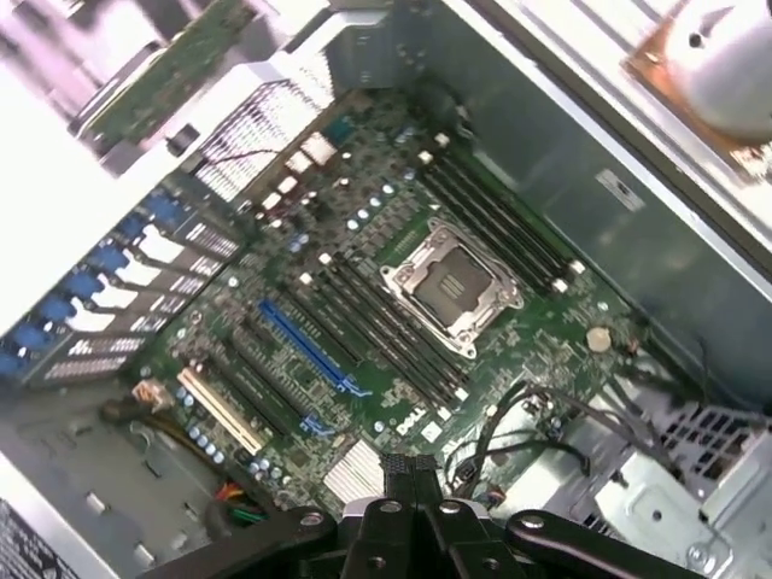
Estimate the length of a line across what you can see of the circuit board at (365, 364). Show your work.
True span ≈ 30.7 cm
Opposite edges: (264, 482), (512, 194)
Span in the image = √((512 − 264)² + (482 − 194)²) = 380 px
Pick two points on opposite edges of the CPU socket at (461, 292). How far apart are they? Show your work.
True span ≈ 8.4 cm
Opposite edges: (416, 249), (492, 322)
Span in the image = √((492 − 416)² + (322 − 249)²) = 105 px
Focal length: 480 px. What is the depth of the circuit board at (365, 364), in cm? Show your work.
Depth = focal length × true span ÷ span in the image = 480 × 30.7 ÷ 380 = 38.8 cm
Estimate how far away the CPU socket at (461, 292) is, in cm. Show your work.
Depth = focal length × true span ÷ span in the image = 480 × 8.4 ÷ 105 = 38.4 cm
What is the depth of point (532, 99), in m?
0.265
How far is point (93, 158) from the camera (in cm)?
37.6
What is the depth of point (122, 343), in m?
0.342
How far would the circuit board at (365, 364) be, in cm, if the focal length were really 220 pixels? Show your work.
Depth = focal length × true span ÷ span in the image = 220 × 30.7 ÷ 380 = 17.8 cm
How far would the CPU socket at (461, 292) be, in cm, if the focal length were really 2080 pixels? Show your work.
Depth = focal length × true span ÷ span in the image = 2080 × 8.4 ÷ 105 = 166.4 cm
